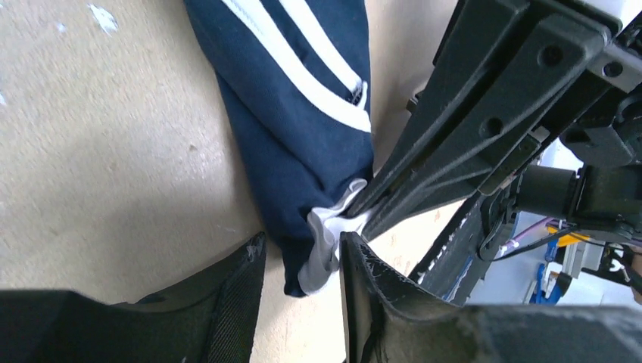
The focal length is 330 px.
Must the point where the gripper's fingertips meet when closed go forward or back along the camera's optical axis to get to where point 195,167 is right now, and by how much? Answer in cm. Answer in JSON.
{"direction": "back", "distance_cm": 2.6}

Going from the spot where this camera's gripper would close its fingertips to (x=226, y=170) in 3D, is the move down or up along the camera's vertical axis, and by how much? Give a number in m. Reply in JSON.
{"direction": "up", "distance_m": 0.031}

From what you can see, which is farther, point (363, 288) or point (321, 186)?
point (321, 186)

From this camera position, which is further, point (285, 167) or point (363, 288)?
point (285, 167)

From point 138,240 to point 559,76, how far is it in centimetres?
16.3

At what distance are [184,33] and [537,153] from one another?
0.172m

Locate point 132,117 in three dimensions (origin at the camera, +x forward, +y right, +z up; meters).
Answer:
(0.103, -0.062, 0.022)

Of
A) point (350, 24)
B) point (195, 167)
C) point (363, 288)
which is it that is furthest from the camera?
point (350, 24)

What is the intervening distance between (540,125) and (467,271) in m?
0.249

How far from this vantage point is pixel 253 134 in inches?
5.11

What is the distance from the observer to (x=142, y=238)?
4.44 inches

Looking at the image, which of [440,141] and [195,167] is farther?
[440,141]

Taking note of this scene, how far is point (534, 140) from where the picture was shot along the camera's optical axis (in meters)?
0.157

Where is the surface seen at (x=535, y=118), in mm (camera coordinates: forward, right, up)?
(139, 90, 29)

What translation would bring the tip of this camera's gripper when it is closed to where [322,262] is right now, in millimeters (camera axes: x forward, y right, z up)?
(2, 6, -11)

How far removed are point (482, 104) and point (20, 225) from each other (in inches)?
6.52

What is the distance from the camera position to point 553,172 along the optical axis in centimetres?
39.3

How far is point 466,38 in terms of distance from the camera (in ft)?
0.451

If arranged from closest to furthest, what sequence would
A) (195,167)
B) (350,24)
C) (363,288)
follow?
(363,288), (195,167), (350,24)

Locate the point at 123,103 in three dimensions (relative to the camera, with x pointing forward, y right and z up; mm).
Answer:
(101, -63, 25)

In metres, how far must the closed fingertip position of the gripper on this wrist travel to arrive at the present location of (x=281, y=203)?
0.021

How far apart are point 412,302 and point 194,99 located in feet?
0.322

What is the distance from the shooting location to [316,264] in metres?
0.152

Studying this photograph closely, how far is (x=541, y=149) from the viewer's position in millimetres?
165

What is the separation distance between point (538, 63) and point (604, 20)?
0.029 m

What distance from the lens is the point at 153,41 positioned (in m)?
0.103

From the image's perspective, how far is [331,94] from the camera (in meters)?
0.138
